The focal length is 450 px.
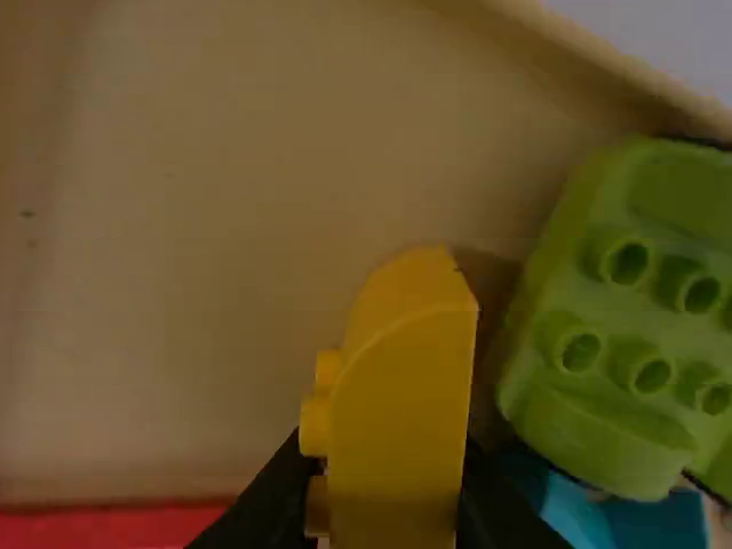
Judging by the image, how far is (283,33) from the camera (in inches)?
2.91

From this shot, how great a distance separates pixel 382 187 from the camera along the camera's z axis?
0.278ft

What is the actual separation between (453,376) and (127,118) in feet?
0.22

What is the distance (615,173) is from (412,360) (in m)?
0.04

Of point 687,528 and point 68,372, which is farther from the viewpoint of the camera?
point 687,528

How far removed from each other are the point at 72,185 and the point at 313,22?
5.0cm

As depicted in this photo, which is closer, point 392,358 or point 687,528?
point 392,358

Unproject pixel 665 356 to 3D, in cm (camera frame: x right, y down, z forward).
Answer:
(4.8, 1.3, 7.4)

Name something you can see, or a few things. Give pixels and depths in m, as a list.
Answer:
- yellow block (399, 400): 0.064 m

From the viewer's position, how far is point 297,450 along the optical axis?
79 millimetres

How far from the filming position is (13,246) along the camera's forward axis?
0.08 metres

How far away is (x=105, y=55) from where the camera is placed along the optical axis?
7.0 centimetres

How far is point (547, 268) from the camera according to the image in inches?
2.90

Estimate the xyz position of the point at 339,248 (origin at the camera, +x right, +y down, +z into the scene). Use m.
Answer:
(-0.007, -0.006, 0.087)

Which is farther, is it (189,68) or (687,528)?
(687,528)

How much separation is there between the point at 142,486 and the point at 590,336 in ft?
0.30

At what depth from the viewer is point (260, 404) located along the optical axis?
9.3cm

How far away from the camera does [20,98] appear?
0.227 ft
